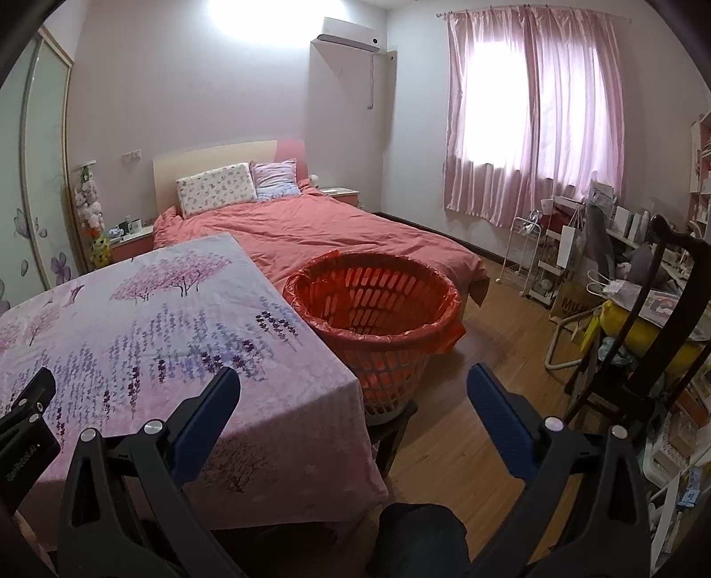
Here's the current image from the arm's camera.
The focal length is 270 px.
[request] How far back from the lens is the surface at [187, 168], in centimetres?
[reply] 182 centimeters.
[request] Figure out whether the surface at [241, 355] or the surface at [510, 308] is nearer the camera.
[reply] The surface at [241, 355].
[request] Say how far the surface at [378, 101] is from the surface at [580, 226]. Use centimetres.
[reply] 259 centimeters.
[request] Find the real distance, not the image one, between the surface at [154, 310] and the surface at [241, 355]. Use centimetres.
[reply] 20 centimeters.
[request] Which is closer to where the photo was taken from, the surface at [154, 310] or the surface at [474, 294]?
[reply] The surface at [154, 310].
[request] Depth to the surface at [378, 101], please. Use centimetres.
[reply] 270 centimeters.
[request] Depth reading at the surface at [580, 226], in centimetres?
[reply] 130 centimeters.
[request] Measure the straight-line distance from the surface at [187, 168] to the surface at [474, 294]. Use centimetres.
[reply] 234 centimeters.
